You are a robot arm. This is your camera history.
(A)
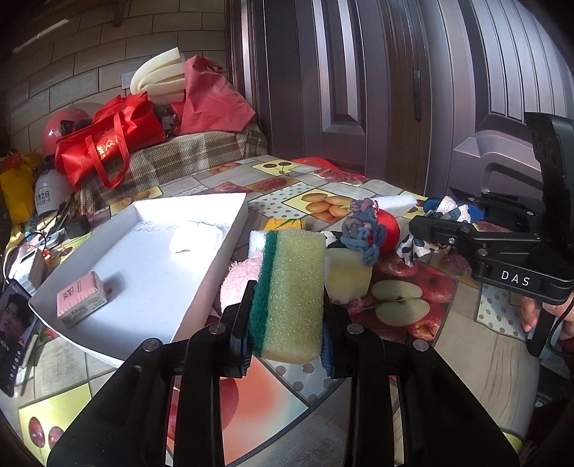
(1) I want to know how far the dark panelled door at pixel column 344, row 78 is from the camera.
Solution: About 666 mm
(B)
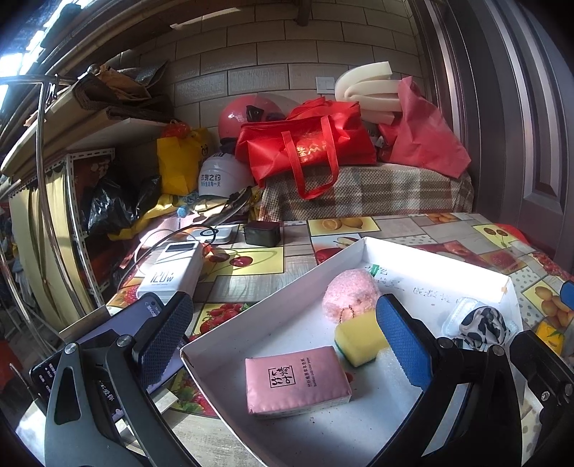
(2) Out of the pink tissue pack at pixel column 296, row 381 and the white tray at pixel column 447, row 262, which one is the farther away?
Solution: The white tray
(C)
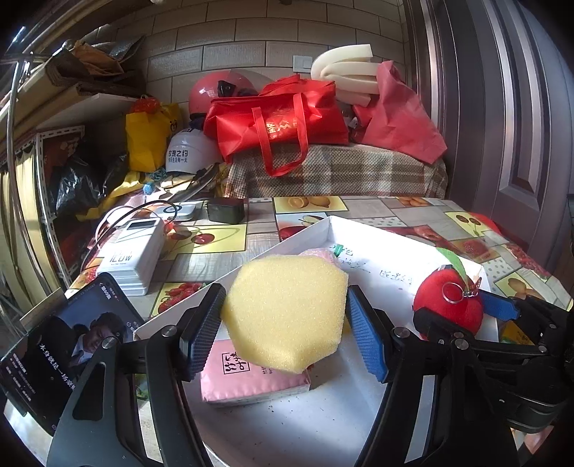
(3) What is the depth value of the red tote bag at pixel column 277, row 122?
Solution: About 539 mm
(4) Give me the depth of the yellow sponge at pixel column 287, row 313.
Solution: About 97 mm
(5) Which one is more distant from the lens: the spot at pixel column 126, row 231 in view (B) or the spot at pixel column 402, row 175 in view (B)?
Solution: The spot at pixel column 126, row 231 in view (B)
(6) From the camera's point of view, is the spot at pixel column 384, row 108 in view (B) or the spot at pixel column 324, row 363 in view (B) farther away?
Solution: The spot at pixel column 384, row 108 in view (B)
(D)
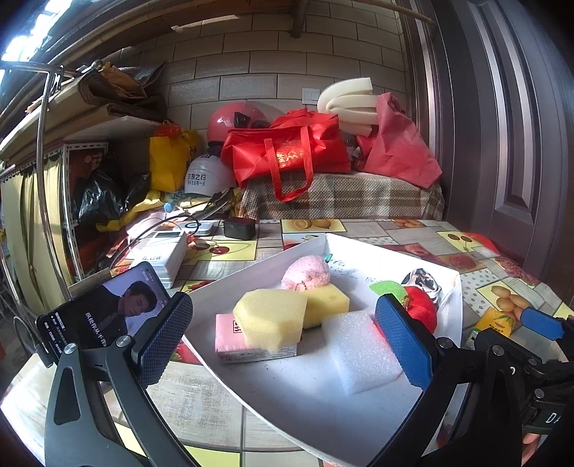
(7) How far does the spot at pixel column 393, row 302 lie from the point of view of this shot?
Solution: About 95 mm
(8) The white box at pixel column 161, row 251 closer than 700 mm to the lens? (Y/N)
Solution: Y
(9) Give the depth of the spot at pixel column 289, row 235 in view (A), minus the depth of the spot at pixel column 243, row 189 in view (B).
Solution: -648 mm
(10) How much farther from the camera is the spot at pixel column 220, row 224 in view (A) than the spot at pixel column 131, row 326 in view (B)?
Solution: 216 mm
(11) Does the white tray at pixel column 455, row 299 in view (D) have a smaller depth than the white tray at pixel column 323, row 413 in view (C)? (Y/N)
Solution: N
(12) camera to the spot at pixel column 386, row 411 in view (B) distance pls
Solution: About 114 mm
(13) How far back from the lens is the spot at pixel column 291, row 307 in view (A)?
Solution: About 84 mm
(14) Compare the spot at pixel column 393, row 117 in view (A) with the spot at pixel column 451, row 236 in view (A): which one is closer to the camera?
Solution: The spot at pixel column 451, row 236 in view (A)
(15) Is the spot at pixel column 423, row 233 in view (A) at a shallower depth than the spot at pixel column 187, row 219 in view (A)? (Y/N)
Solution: Y
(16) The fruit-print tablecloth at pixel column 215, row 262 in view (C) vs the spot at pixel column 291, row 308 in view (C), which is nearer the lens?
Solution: The spot at pixel column 291, row 308 in view (C)
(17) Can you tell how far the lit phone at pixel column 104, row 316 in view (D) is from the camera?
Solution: About 153 mm
